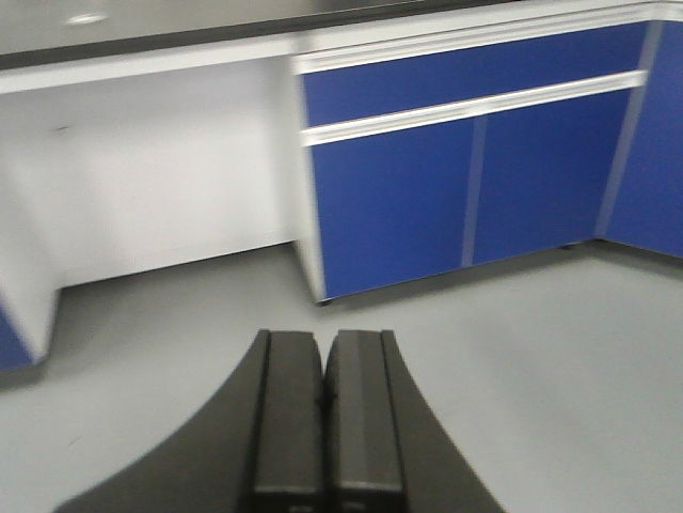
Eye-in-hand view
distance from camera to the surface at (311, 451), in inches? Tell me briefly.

The surface at (311, 451) lies at roughly 3.2in from the camera.

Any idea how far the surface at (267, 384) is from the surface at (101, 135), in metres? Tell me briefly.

distance from the surface at (267, 384) to the surface at (101, 135) is roughly 1.250m

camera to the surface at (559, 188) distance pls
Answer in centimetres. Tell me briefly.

The range from the camera to the surface at (559, 188) is 129.9cm.

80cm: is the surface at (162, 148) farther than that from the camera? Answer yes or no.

Yes.

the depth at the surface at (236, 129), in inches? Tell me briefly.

The surface at (236, 129) sits 51.8in from the camera.

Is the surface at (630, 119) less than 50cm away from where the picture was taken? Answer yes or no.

No.

